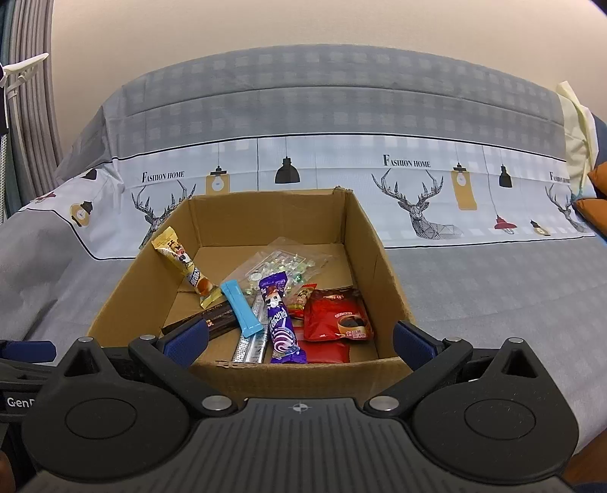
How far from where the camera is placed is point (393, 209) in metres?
0.654

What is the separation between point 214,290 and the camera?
405mm

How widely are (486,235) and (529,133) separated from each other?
45.6cm

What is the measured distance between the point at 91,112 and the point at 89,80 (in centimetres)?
13.6

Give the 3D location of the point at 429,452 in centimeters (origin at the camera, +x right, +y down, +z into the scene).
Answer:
(2.4, 3.7, 4.0)

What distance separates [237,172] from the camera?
664 millimetres

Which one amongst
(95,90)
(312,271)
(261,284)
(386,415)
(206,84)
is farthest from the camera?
(95,90)

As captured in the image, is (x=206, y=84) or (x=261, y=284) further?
(x=206, y=84)

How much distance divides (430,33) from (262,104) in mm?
612

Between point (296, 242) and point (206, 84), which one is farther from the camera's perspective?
point (206, 84)

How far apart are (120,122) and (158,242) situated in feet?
1.889

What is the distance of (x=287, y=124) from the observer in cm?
65.7

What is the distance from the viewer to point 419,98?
63.1cm

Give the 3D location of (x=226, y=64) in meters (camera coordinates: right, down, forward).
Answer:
(-0.199, -0.506, 0.610)

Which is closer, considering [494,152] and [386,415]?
[386,415]

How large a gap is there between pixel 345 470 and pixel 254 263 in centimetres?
42.1

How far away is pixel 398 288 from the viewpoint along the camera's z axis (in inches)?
9.77

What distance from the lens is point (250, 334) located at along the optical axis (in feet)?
1.044

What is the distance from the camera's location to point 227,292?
0.382 meters

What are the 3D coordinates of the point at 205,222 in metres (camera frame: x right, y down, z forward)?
(-0.177, -0.061, 0.500)

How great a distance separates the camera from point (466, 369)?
0.075 m

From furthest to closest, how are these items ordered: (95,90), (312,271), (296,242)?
(95,90)
(296,242)
(312,271)

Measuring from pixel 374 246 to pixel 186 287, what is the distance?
11.39 inches
